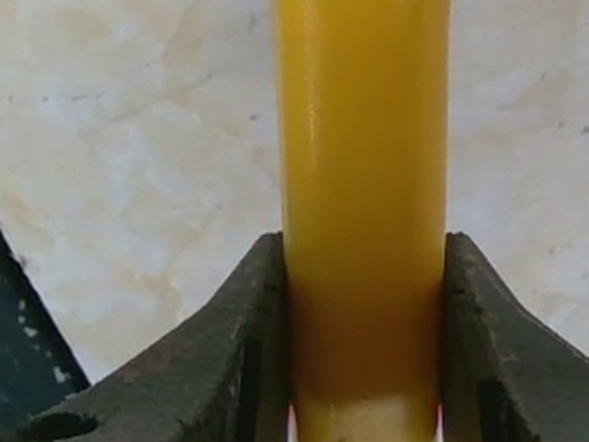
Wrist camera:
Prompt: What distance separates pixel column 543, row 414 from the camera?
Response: It's about 7.7 cm away.

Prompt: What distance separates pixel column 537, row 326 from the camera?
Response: It's about 10.1 cm away.

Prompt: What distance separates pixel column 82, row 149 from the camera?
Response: It's about 21.6 cm away.

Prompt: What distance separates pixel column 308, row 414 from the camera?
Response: It's about 12.8 cm away.

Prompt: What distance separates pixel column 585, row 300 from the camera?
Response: It's about 30.3 cm away.

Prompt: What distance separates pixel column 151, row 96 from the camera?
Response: It's about 20.7 cm away.

